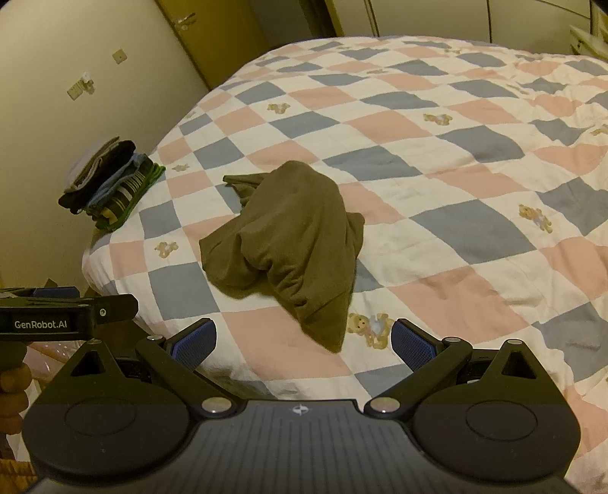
Next, the distance between the spot at 162,423 and the teddy-bear motif seen at 371,327. Use inches. Digits only. 10.1
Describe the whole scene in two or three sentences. A crumpled olive-brown garment lies on a bed covered with a sheet patterned in white, peach and grey checks with small teddy bears. A stack of folded clothes sits at the bed's left edge, near a pale wall with switches or sockets and a yellowish-brown door. A black gripper with two blue-padded jaws is in the foreground, and part of a hand shows at the left edge.
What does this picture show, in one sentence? It shows a black gripper with blue pads in front of a bed with a checked sheet, on which lie a crumpled olive-brown garment and a stack of folded clothes.
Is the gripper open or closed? The gripper is open.
Which would the camera see as farther away: the teddy-bear motif seen at 371,327 or the spot at 374,92? spot at 374,92
